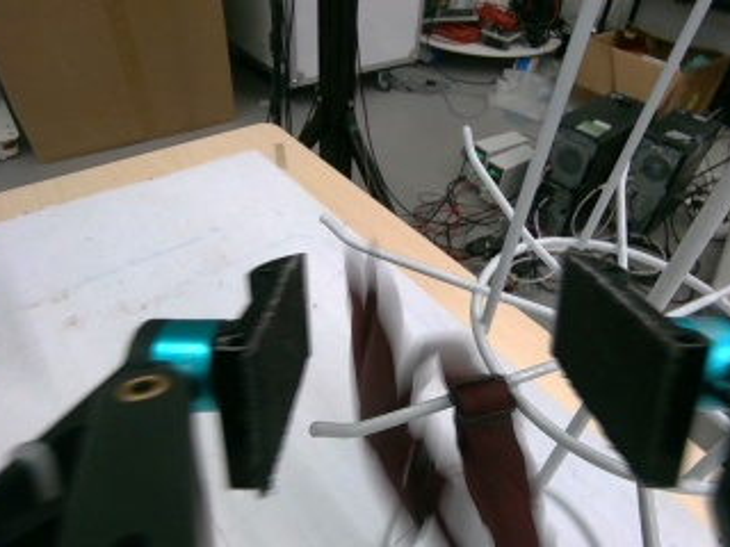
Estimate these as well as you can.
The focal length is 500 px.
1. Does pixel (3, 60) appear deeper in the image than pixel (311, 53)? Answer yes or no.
no
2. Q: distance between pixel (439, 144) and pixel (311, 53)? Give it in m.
0.64 metres
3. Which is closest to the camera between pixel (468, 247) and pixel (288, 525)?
pixel (288, 525)
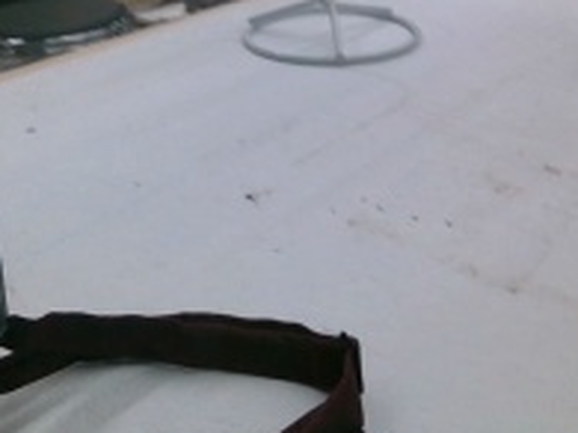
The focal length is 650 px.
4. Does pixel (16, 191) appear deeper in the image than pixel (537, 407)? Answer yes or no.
yes
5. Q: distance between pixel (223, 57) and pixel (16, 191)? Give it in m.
0.21 metres
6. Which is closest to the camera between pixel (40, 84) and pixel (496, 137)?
pixel (496, 137)
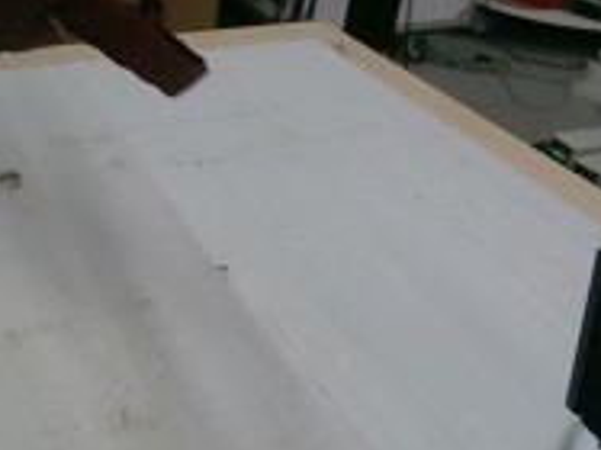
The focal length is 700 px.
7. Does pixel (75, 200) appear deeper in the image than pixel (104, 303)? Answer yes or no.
yes
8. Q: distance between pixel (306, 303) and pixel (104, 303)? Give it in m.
0.10 metres
